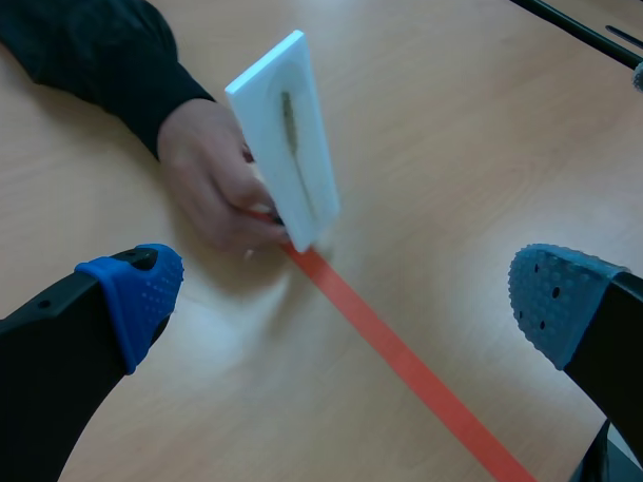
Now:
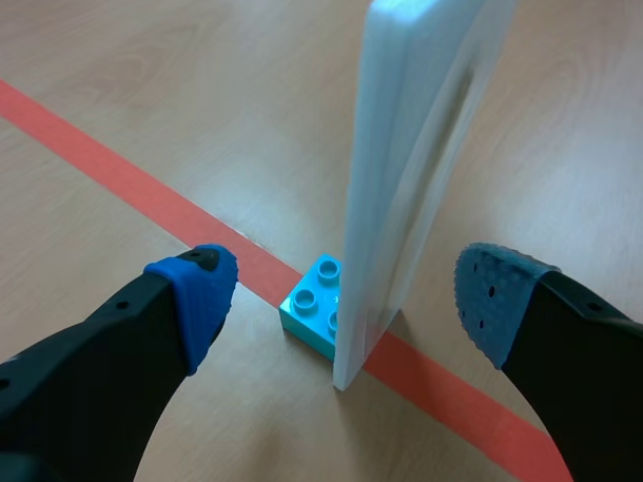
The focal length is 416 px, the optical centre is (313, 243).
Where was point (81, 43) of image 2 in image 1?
[207, 73]
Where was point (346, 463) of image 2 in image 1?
[311, 343]
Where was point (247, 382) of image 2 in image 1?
[268, 291]
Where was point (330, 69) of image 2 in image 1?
[359, 132]
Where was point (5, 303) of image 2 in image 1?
[143, 216]
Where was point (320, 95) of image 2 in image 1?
[349, 147]
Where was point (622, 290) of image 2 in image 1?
[488, 303]
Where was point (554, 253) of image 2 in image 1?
[458, 274]
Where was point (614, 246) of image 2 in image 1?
[493, 279]
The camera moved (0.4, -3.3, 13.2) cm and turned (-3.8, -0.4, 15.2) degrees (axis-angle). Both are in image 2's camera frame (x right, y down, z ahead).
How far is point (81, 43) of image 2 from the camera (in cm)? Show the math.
Match in image 1: (207, 73)
Lens distortion: small
Corrected for the turn = (207, 73) rotated by (3.8, 0.4, -15.2) degrees = (162, 75)
Shift in x = 162 − 81 = 81 px
Pixels from centre = 162 − 313 = -151 px
Depth = (focal length × move right − pixels from centre × move ahead) ÷ shift = (416 × 0.4 − (-151) × 13.2) ÷ 81 = (166.4 − (-1993.2)) ÷ 81 = 2159.6 ÷ 81 = 26.7 cm
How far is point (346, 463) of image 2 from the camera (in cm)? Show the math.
Match in image 1: (311, 343)
Lens distortion: small
Corrected for the turn = (311, 343) rotated by (3.8, 0.4, -15.2) degrees = (336, 311)
Shift in y = 311 − 463 = -152 px
Pixels from centre = 311 − 243 = 68 px
Depth = (focal length × move down − pixels from centre × move ahead) ÷ shift = (416 × (-3.3) − 68 × 13.2) ÷ (-152) = (-1372.8 − 897.6) ÷ (-152) = -2270.4 ÷ (-152) = 14.9 cm
